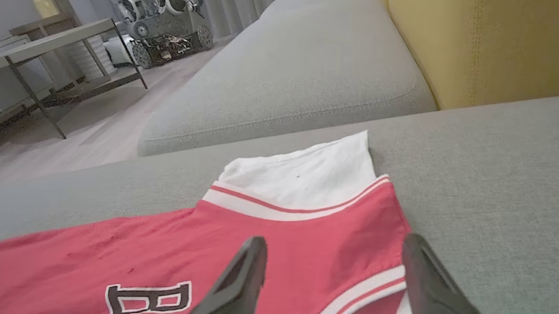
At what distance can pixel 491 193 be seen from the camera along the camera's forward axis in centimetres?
22.1

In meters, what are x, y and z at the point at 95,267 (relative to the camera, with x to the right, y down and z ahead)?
(-0.140, 0.085, 0.265)

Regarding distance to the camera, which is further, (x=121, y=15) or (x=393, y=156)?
(x=121, y=15)

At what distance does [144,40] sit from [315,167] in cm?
334.0

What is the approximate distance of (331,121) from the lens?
564 millimetres

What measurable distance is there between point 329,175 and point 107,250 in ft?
0.619

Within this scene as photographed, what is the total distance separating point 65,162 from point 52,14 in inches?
70.09

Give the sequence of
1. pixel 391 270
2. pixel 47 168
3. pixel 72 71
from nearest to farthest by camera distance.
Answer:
1. pixel 391 270
2. pixel 47 168
3. pixel 72 71

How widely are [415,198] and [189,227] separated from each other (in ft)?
0.574

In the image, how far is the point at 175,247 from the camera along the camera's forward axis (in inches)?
9.95

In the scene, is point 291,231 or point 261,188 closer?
point 291,231

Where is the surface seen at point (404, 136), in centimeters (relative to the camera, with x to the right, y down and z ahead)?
(12.5, -2.2, 33.2)

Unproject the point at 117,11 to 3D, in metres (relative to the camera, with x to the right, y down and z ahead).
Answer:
(-1.534, -1.369, 3.721)

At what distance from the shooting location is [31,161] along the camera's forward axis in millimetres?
1884

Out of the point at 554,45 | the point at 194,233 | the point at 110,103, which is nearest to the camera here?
the point at 194,233

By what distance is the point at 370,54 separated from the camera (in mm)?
698

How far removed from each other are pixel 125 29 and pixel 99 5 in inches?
21.13

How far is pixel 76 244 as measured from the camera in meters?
0.300

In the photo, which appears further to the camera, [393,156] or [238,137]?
[238,137]

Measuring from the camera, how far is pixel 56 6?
3094mm

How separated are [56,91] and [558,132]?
321.2cm

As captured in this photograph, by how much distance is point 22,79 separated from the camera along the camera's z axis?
2.065 metres

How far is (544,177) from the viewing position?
22.1cm
